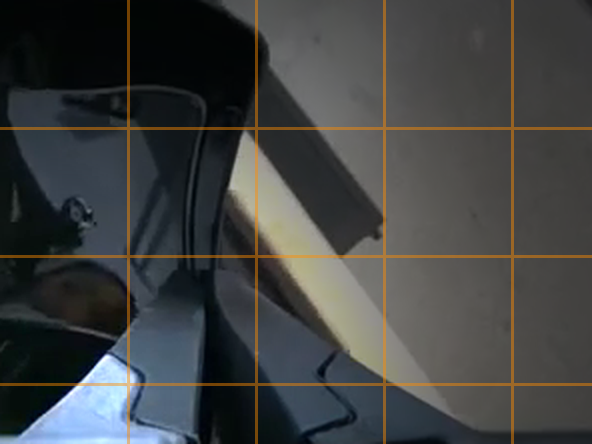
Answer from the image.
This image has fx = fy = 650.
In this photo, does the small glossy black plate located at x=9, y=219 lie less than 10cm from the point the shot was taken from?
No.
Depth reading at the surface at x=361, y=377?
Approximately 7.3cm.
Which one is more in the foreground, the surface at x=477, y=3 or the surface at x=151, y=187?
The surface at x=151, y=187.
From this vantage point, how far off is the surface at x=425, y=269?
Approximately 117.9cm.
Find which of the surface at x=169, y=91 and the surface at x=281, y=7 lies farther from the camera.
The surface at x=281, y=7.
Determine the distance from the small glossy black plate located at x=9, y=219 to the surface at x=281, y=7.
Approximately 107.6cm.
